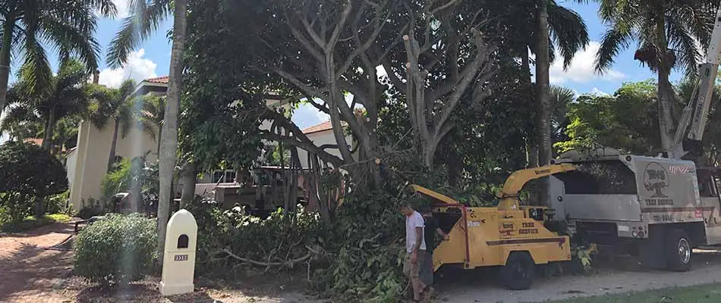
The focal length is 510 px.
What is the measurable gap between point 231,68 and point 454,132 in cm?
658

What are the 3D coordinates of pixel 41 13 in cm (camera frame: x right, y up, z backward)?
(-1095, 475, -1761)

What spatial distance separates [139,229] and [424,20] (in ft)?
31.5

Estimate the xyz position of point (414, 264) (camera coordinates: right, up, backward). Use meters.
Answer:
(0.89, -1.87, -8.45)

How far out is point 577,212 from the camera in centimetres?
1260

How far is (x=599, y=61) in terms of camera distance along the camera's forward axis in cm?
1962

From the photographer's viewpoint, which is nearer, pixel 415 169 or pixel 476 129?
pixel 415 169

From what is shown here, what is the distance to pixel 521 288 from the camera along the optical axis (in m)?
9.75

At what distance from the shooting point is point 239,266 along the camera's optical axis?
11.1 m

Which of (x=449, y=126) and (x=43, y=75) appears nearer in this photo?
(x=449, y=126)

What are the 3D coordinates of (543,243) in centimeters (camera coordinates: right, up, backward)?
(362, -183, -1019)

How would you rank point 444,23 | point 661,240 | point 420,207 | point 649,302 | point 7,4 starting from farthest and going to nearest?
point 7,4, point 444,23, point 661,240, point 420,207, point 649,302

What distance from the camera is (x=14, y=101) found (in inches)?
1190

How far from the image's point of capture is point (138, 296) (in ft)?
29.0

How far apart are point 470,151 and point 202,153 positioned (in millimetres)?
8091

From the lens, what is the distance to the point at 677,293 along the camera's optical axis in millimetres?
8742

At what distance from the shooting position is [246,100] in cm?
1341

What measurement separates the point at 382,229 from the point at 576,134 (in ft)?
53.8

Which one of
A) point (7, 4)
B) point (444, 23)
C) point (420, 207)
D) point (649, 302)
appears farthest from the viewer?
point (7, 4)

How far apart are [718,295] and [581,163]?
4613 millimetres

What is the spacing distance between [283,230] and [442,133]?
16.6 ft

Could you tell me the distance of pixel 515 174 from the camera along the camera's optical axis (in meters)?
10.6
